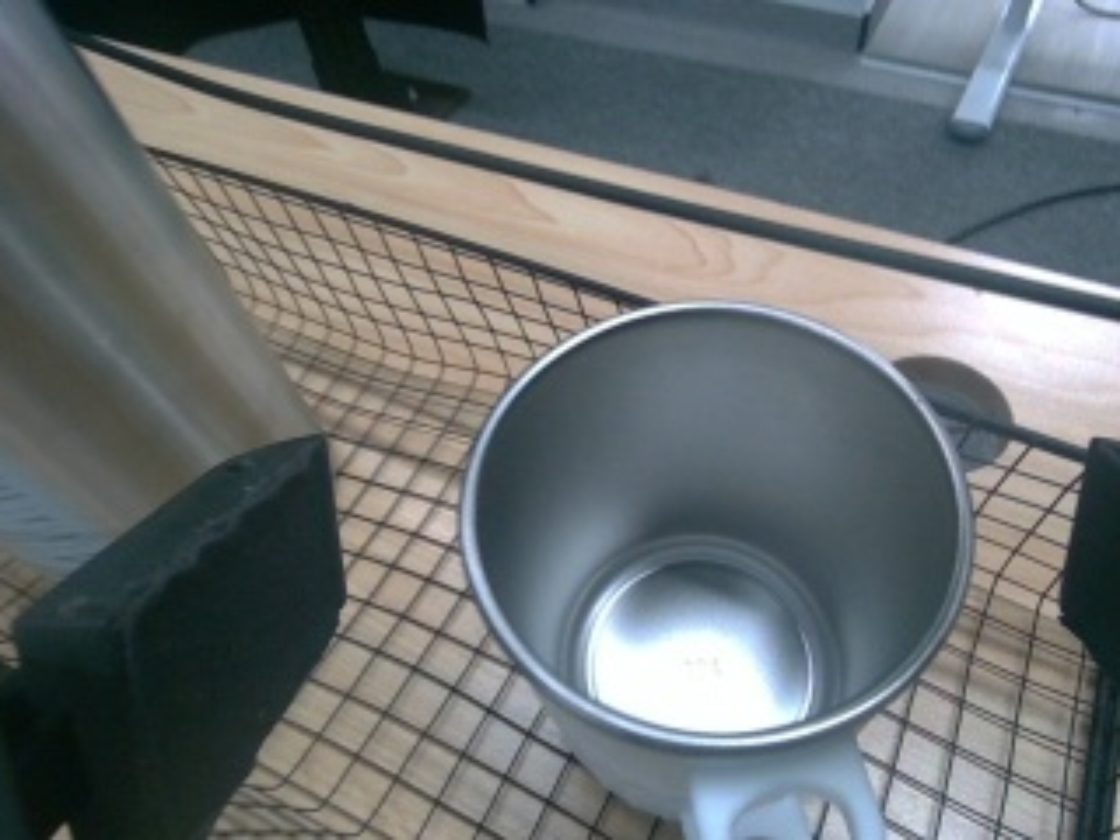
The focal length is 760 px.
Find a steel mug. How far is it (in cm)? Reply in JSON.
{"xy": [715, 526], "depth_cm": 20.0}
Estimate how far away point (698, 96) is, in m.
1.507
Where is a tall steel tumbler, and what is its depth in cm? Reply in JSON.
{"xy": [50, 278], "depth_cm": 14.4}
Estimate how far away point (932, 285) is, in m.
0.297
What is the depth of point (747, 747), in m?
0.106
